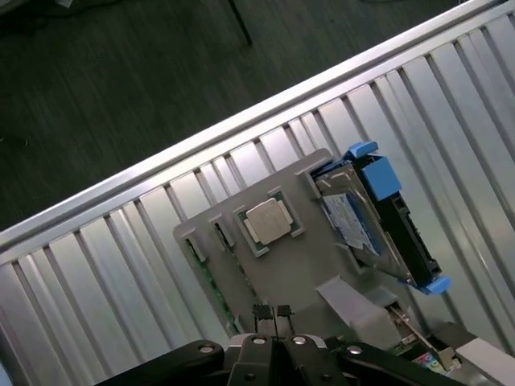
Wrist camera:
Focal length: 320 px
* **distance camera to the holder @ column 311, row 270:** 370 mm
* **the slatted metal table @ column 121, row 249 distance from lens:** 375 mm
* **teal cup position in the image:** not visible
